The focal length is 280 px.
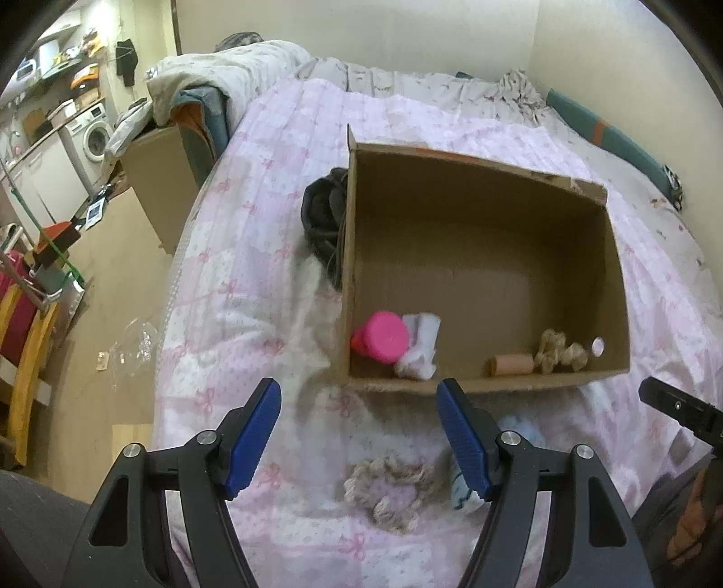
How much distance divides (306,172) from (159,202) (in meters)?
0.619

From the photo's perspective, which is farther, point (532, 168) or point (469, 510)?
point (532, 168)

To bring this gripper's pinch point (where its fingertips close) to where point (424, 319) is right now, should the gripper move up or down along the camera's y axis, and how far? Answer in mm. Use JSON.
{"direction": "up", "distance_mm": 24}

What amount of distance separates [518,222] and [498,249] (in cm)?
4.3

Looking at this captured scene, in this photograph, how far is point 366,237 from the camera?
29.4 centimetres

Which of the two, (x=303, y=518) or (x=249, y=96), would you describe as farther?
(x=249, y=96)

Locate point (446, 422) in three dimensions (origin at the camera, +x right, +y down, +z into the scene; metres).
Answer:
(0.034, 0.045, 0.098)

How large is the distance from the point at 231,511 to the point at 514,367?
29.9 cm

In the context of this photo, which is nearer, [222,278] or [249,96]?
[222,278]

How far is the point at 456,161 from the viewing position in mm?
200

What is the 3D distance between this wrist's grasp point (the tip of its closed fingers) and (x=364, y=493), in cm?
11.8

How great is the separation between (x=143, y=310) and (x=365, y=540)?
112.9 cm

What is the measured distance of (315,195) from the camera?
0.320m

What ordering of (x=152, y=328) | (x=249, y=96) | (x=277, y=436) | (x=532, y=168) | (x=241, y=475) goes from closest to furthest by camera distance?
(x=241, y=475) → (x=277, y=436) → (x=249, y=96) → (x=532, y=168) → (x=152, y=328)

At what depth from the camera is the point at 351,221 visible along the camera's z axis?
0.623 ft

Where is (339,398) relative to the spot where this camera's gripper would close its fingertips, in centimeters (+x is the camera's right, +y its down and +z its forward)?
(-1.6, 4.4, 10.2)

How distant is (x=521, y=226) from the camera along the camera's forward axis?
11.15 inches

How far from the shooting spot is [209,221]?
34.9cm

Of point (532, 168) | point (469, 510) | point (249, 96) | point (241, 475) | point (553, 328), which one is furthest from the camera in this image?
point (532, 168)

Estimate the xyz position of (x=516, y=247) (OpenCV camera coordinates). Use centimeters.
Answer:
(19.2, -7.4, 29.4)

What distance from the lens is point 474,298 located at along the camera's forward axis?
28.0 cm

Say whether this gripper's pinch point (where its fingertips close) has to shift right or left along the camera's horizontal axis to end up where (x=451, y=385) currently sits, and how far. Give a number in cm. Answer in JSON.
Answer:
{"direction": "right", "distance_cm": 3.8}

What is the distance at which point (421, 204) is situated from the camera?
27.0 cm

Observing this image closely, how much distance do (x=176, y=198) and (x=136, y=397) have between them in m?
0.677

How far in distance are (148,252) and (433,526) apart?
4.737 feet

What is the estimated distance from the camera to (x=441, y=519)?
0.568ft

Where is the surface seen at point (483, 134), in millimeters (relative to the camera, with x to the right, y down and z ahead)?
(344, -479, 604)
